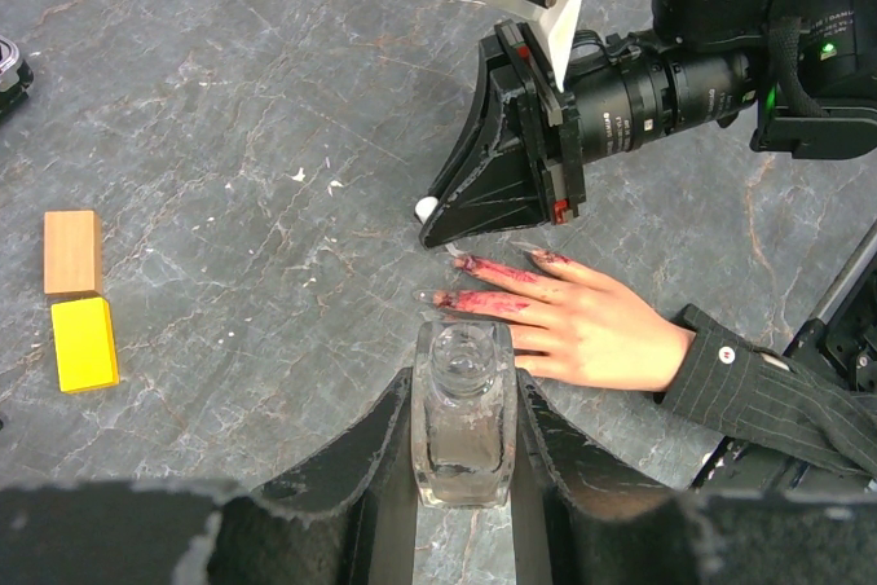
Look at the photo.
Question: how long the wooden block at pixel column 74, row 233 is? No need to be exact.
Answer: 5 centimeters

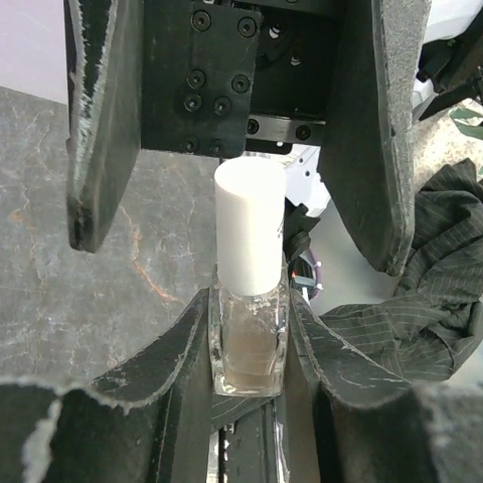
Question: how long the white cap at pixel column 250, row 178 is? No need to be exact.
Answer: 3 centimeters

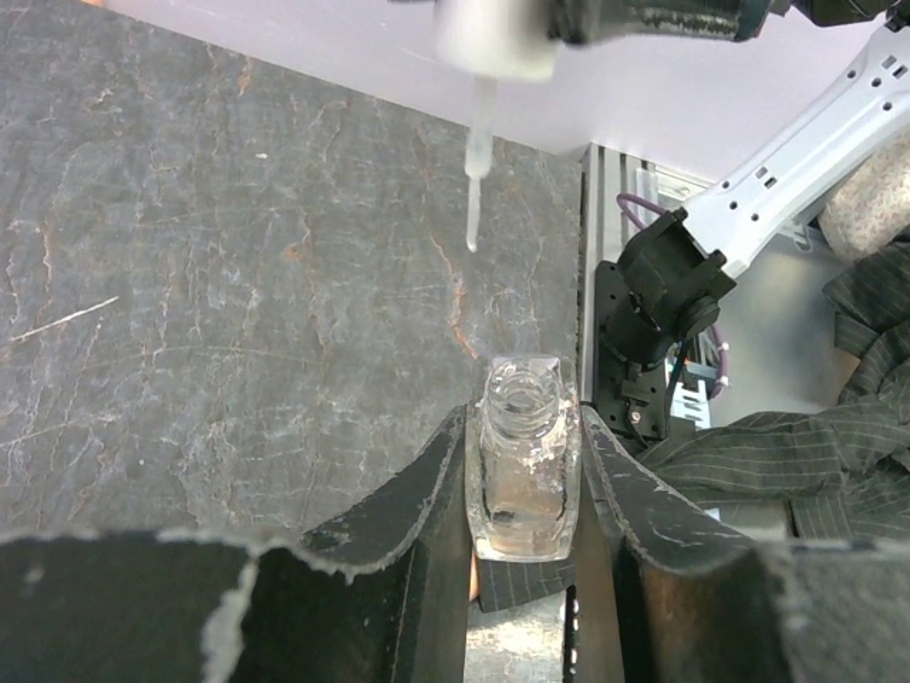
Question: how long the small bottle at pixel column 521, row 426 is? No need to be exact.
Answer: 4 centimeters

